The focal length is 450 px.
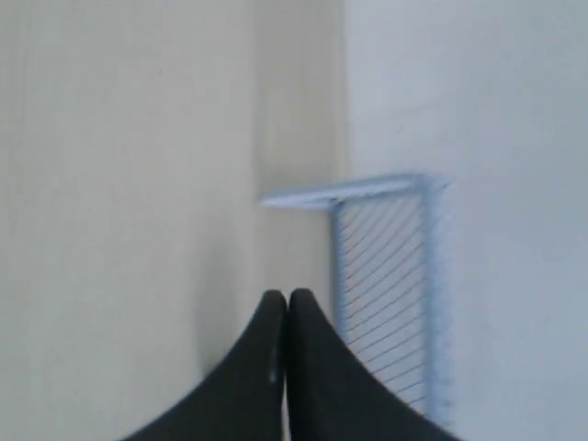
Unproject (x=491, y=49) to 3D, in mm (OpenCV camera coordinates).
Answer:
(131, -101, 303)

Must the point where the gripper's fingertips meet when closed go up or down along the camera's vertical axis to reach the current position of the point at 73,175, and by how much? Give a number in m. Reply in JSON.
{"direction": "up", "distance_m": 0.044}

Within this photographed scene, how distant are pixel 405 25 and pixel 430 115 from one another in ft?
0.24

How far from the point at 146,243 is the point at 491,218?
21.9 centimetres

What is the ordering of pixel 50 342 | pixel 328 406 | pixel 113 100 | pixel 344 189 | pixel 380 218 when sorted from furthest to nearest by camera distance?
1. pixel 380 218
2. pixel 344 189
3. pixel 113 100
4. pixel 50 342
5. pixel 328 406

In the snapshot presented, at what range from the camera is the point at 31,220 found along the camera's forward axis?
19.3cm

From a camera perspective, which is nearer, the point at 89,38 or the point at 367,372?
the point at 367,372

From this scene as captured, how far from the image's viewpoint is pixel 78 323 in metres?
0.20

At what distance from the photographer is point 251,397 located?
0.07 metres

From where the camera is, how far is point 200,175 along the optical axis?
25.8cm

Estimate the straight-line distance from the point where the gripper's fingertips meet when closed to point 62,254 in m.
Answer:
0.13

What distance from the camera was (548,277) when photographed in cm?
28.1

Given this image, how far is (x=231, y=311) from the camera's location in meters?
0.27

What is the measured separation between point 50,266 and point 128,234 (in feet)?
0.12

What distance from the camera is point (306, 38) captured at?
13.20 inches

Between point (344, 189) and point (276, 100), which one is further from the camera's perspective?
point (276, 100)

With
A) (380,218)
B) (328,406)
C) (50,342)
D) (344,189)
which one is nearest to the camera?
(328,406)

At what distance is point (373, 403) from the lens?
69 mm

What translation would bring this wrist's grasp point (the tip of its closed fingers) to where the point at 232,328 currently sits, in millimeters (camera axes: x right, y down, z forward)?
(-35, 43, 149)

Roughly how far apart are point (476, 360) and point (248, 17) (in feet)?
0.90

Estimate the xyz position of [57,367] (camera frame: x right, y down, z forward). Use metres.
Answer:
(-0.102, 0.072, 0.198)

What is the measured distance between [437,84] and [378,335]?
0.604 feet

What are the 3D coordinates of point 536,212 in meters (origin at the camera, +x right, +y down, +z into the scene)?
(0.152, 0.007, 0.285)

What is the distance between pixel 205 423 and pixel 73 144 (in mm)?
178

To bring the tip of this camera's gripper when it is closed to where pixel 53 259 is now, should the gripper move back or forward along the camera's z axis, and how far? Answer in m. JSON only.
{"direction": "forward", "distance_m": 0.078}

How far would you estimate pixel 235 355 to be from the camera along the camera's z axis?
3.31 inches

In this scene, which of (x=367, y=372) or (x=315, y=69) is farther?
(x=315, y=69)
